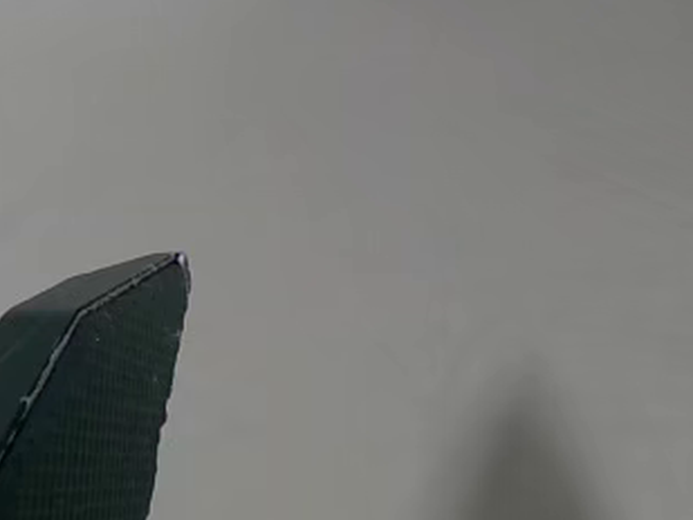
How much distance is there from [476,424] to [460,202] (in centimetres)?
4.8

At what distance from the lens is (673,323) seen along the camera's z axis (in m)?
0.144

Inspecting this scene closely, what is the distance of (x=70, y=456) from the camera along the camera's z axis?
0.074 m

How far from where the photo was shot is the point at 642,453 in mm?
129

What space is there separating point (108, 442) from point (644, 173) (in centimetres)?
12.5

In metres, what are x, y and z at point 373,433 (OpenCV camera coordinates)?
(0.004, 0.026, 0.133)

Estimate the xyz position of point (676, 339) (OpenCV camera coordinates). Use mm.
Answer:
(54, 13, 142)

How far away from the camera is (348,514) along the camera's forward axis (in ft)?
0.406

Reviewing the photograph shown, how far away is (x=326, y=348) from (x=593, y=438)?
44 millimetres

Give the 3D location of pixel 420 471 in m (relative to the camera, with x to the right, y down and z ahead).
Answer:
(0.011, 0.030, 0.129)

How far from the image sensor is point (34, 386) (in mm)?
70

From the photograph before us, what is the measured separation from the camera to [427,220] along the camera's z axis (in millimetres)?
163

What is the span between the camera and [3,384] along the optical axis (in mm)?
71

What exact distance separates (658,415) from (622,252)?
0.034 metres

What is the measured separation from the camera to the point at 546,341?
14.4 cm

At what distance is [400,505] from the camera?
125mm
